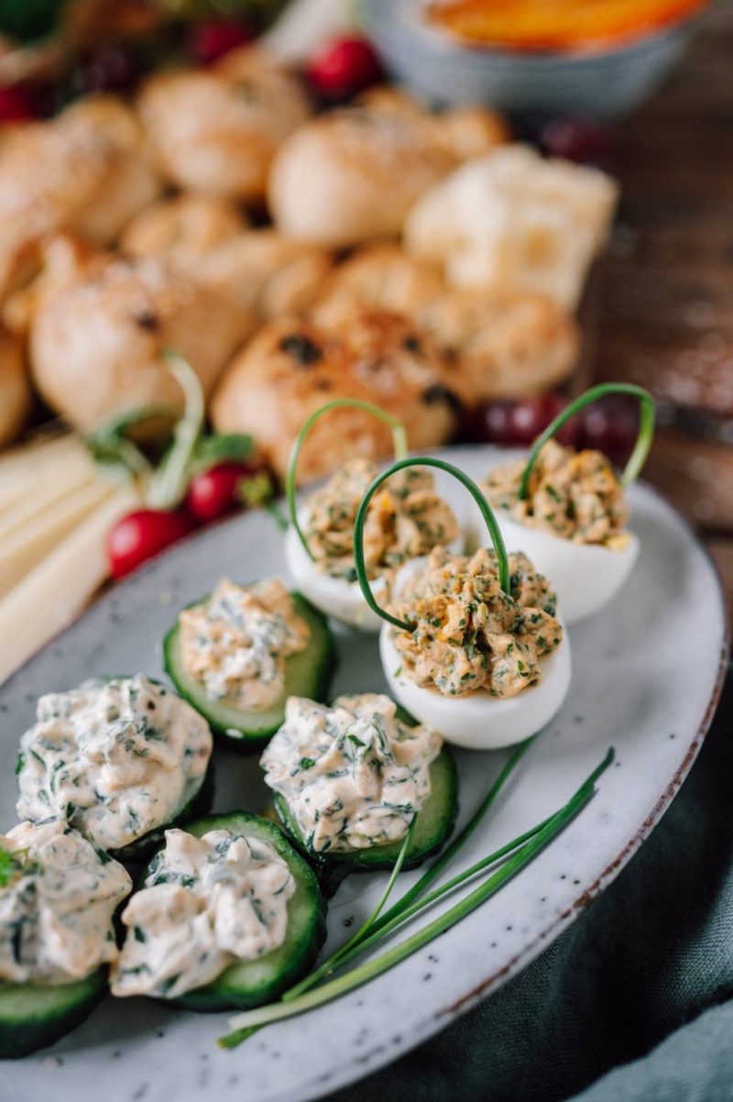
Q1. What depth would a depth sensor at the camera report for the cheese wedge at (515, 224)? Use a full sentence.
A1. The cheese wedge at (515, 224) appears at a camera distance of 544 mm.

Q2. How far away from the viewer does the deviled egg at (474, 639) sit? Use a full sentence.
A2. In this image, the depth of the deviled egg at (474, 639) is roughly 367 mm.

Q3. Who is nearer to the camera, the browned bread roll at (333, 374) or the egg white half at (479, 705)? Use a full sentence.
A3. For the browned bread roll at (333, 374) versus the egg white half at (479, 705), closer to the camera is the egg white half.

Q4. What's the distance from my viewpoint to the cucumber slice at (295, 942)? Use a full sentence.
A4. The distance from the camera to the cucumber slice at (295, 942) is 342 mm.

